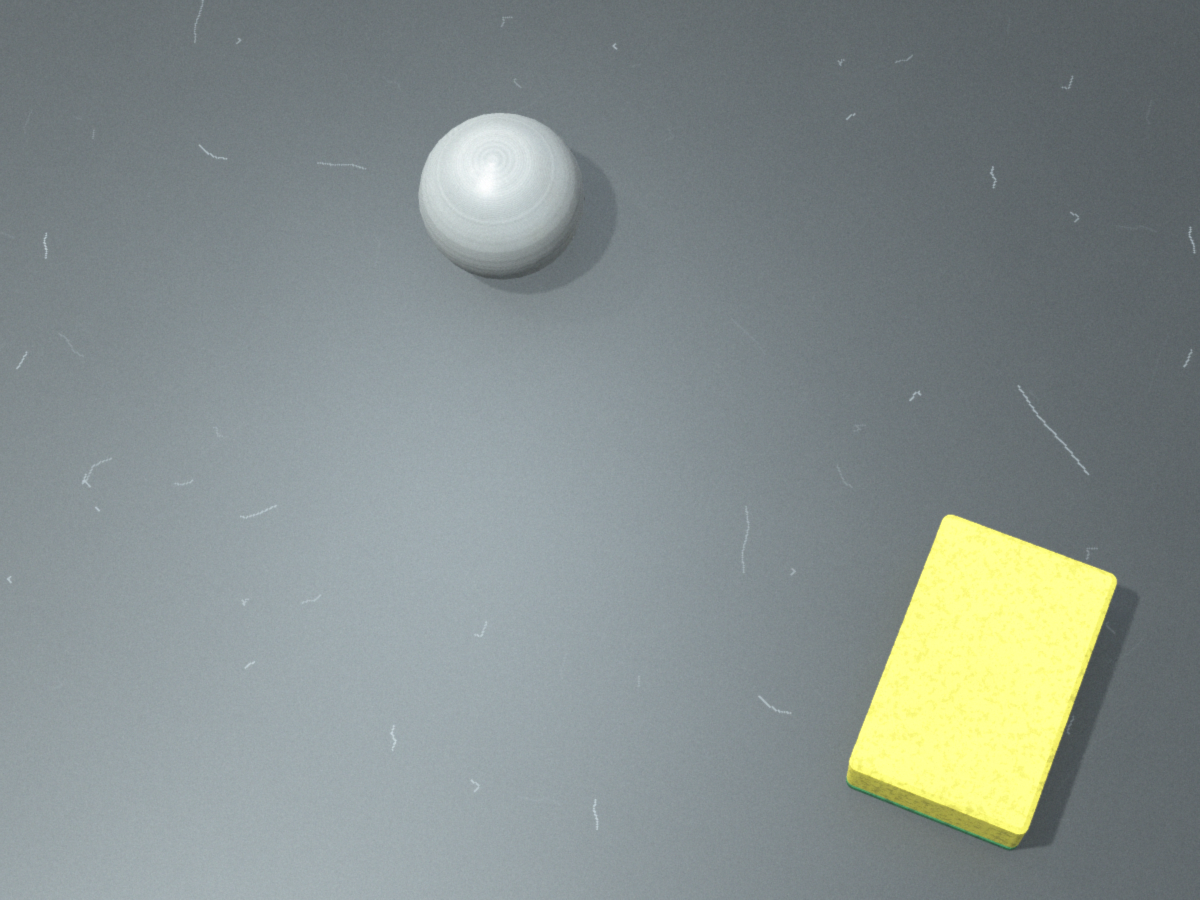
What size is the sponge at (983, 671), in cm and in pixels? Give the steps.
Real size ≈ 10.9 cm
Endpoints: (929, 819), (1031, 544)
Apparent size = √((1031 - 929)² + (819 - 544)²) = 293 px
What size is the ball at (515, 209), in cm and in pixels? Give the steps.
Real size ≈ 6.5 cm
Endpoints: (443, 137), (560, 254)
Apparent size = √((560 - 443)² + (254 - 137)²) = 165 px
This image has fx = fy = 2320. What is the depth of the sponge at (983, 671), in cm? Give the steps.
Depth = focal length × real size / apparent size = 2320 × 10.9 / 293 = 86.3 cm
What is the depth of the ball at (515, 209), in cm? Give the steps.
Depth = focal length × real size / apparent size = 2320 × 6.5 / 165 = 91.4 cm
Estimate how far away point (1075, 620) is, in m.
0.857
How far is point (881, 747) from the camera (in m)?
0.846
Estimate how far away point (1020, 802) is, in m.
0.837
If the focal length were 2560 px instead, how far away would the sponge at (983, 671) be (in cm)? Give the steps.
Depth = focal length × real size / apparent size = 2560 × 10.9 / 293 = 95.2 cm
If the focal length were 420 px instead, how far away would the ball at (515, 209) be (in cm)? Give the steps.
Depth = focal length × real size / apparent size = 420 × 6.5 / 165 = 16.5 cm
